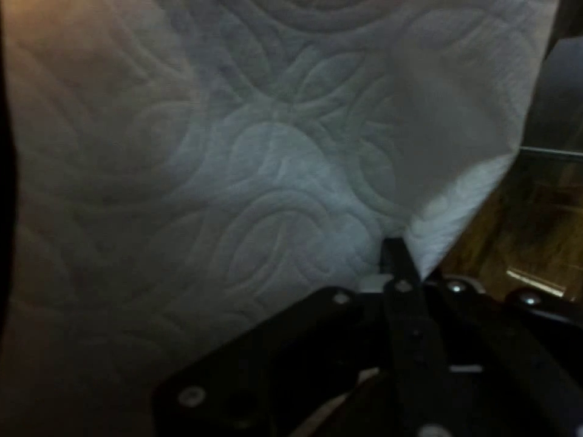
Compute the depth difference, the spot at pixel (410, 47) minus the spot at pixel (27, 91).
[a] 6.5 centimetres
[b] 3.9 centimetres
b

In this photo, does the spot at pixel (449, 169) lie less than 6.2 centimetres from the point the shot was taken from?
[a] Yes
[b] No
b

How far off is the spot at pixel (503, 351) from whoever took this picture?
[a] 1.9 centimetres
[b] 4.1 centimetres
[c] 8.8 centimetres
c

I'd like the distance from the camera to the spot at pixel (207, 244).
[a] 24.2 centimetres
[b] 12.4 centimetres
b

